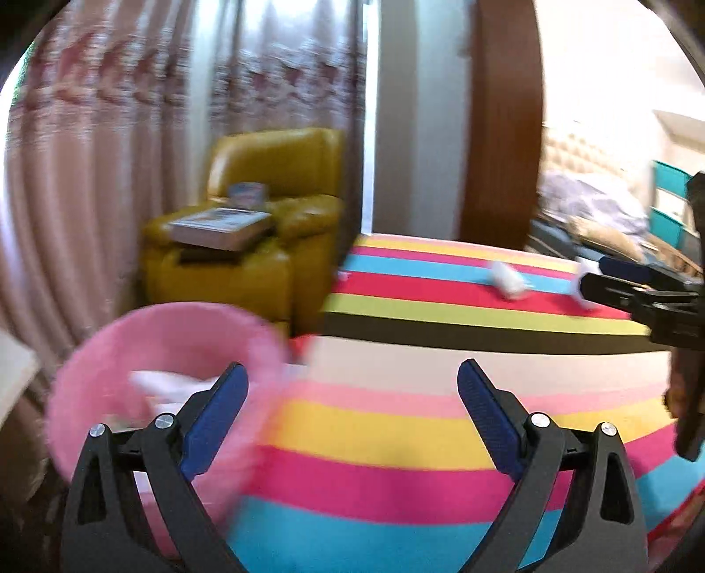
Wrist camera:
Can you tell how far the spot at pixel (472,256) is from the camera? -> Approx. 0.48 m.
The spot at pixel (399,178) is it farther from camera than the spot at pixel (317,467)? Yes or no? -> Yes.
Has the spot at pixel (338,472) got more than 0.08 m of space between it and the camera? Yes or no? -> Yes.
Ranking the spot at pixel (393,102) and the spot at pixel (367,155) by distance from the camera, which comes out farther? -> The spot at pixel (367,155).
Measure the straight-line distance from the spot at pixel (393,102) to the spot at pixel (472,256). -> Approx. 1.26 m.
